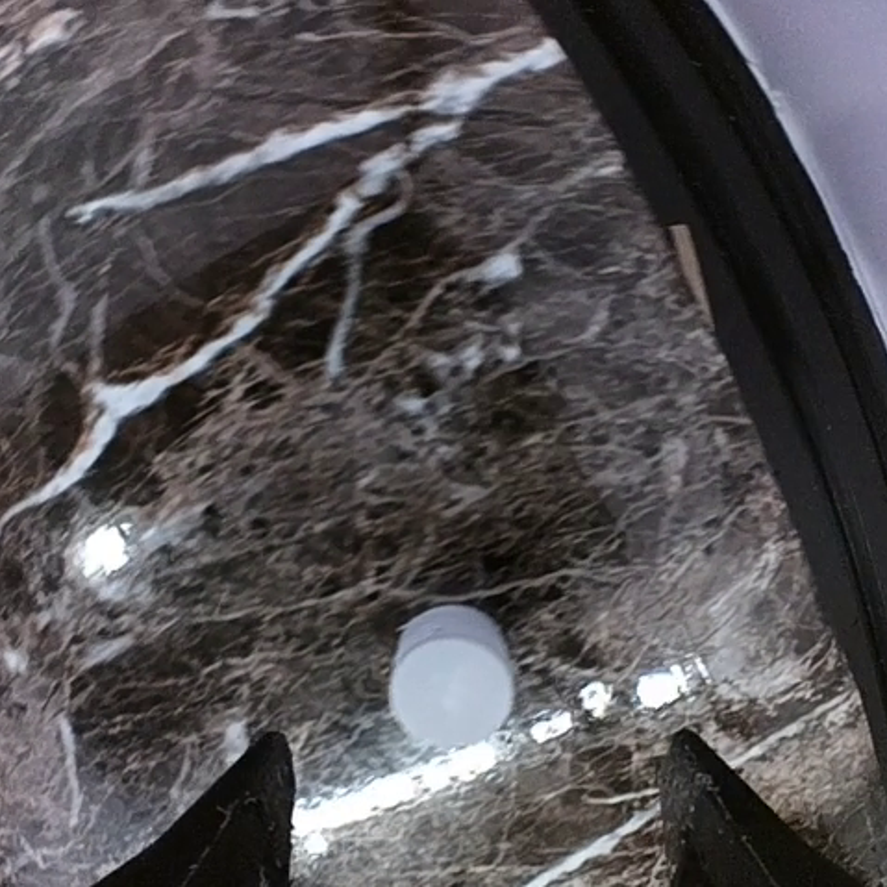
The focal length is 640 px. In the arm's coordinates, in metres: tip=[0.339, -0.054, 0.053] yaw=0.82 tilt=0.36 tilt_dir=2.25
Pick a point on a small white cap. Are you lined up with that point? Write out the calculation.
Small white cap: at (450, 674)
Going straight down, the gripper lands at: (472, 710)
Offset right in the picture ≈ -0.004 m
Offset up in the picture ≈ 0.007 m
Picture right, in the arm's axes = (cos(yaw), sin(yaw)) = (cos(0.82), sin(0.82)) = (0.682, 0.731)
Picture up, in the arm's axes = (-sin(yaw), cos(yaw)) = (-0.731, 0.682)
Move = offset right × picture right + offset up × picture up = -0.004 × (0.682, 0.731) + 0.007 × (-0.731, 0.682) = (-0.008, 0.002) m
Target = tip + move = (0.339, -0.054) + (-0.008, 0.002) = (0.331, -0.052) m
Distance to move = √((-0.008)² + 0.002²) = 0.008 m
Lined up (within 0.02 m)? 0.008 < 0.02, so yes
